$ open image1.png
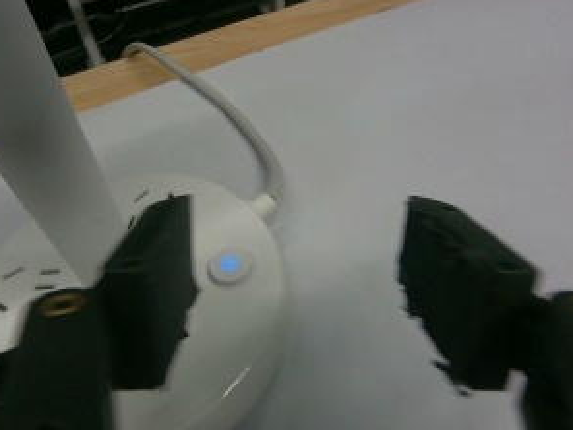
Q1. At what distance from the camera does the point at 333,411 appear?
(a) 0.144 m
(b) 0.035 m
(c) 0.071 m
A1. a

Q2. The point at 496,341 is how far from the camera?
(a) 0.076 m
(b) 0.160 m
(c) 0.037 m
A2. a

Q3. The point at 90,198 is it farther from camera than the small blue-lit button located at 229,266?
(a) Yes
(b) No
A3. b

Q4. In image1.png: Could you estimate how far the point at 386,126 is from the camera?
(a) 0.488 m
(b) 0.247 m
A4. b

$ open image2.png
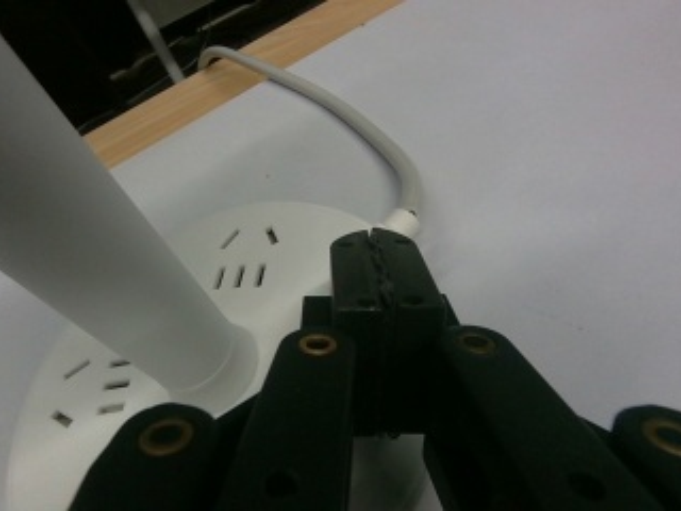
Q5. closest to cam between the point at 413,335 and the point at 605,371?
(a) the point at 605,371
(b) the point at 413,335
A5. b

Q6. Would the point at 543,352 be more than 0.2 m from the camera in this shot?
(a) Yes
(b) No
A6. b

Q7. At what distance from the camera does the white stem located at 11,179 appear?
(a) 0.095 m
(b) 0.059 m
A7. b

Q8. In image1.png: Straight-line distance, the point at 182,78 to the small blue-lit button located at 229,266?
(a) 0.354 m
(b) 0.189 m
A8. b

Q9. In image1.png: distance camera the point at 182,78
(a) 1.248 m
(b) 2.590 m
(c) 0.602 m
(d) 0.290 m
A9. d

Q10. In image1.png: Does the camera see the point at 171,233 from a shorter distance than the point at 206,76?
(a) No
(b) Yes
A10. b

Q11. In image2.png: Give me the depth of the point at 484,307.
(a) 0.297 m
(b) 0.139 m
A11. b

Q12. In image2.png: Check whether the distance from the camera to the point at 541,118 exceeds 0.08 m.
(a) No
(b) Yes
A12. b

